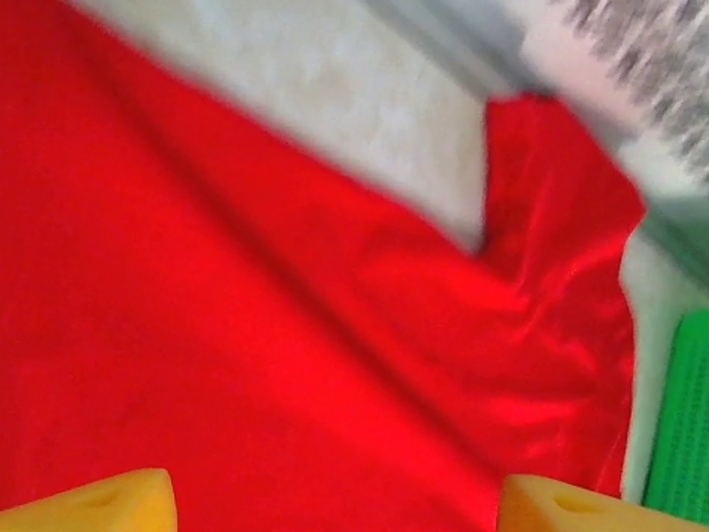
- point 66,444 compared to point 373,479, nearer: point 66,444
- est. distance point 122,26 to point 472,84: 19.7 centimetres
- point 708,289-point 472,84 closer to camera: point 472,84
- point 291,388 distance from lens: 24.9 centimetres
